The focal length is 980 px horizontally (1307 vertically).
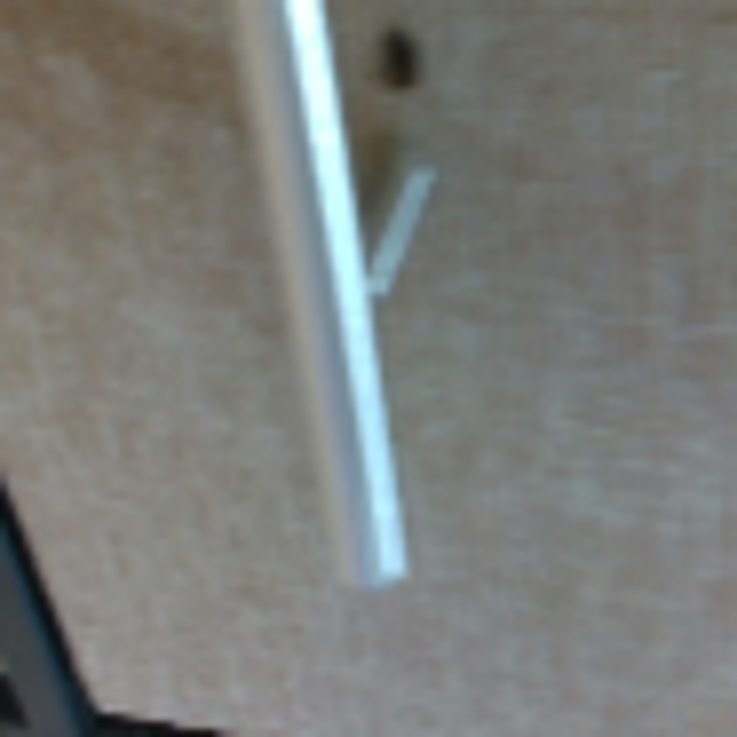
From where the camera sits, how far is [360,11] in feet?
0.438

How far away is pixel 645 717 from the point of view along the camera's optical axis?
0.188 metres

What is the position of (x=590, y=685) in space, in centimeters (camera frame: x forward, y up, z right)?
(18.8, -4.6, 4.3)

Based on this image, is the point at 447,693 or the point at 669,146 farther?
the point at 447,693

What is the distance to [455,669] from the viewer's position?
0.645 ft

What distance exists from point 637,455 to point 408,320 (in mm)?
41

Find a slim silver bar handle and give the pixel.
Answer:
[328, 249]

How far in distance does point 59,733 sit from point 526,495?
138mm

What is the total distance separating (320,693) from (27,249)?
0.304 feet

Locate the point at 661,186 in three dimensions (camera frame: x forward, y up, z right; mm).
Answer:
(133, 19, 40)

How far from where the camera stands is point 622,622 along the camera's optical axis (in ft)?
0.580

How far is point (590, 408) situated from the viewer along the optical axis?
0.155m

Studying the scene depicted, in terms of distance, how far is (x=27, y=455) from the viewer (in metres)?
0.199

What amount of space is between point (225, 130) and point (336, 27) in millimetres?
23

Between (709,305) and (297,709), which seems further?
(297,709)

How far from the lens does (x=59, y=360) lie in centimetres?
18.4

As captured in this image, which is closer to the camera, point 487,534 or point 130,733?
point 487,534

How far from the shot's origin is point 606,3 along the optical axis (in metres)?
0.124
